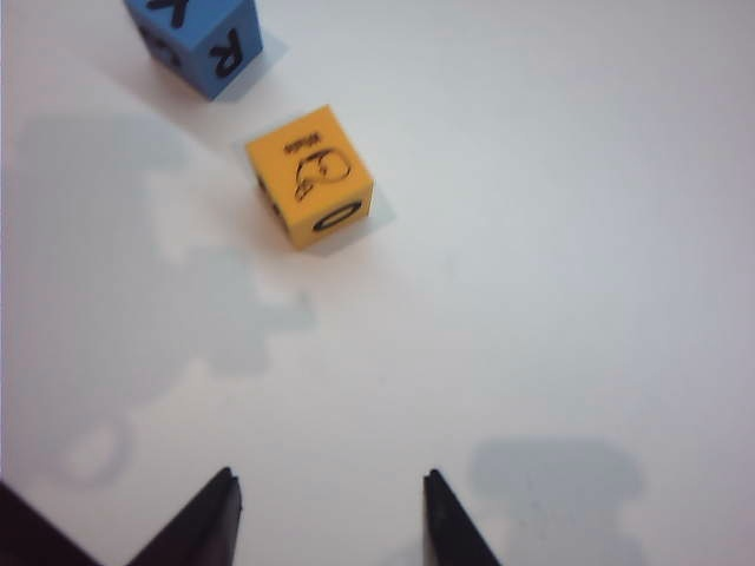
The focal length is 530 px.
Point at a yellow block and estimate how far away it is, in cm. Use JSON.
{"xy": [309, 177], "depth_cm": 27.5}
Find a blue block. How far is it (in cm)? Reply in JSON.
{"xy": [202, 40], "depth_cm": 28.9}
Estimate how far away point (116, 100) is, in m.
0.328
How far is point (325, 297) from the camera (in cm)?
31.1
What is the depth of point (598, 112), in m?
0.352
